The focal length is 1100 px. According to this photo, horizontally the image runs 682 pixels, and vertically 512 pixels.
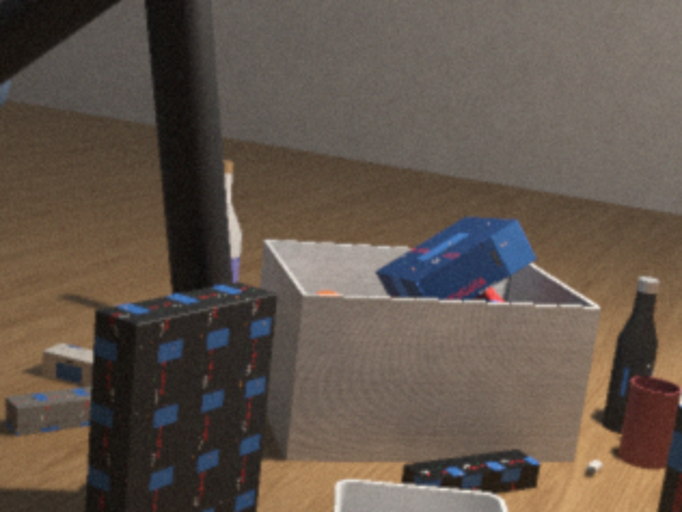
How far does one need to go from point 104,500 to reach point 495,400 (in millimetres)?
606

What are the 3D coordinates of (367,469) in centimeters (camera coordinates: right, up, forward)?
(3.4, -27.2, 138.9)

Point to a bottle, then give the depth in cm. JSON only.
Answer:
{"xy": [633, 353], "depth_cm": 158.5}

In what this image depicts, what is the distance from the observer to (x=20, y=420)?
4.511 ft

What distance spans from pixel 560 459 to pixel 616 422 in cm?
17.6

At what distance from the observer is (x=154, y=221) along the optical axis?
107.67 inches

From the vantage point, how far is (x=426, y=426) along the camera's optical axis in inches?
55.91

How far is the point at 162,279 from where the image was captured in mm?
2198

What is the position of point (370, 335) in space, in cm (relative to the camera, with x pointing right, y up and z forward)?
(3.7, -10.0, 137.2)

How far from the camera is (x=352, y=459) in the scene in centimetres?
140.8

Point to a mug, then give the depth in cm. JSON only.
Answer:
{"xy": [648, 422], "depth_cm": 147.5}

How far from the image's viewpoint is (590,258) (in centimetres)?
288.1

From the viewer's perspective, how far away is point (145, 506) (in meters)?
1.001

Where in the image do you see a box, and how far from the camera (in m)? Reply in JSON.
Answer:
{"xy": [173, 439], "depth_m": 1.013}

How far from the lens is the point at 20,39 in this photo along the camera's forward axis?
1147 millimetres
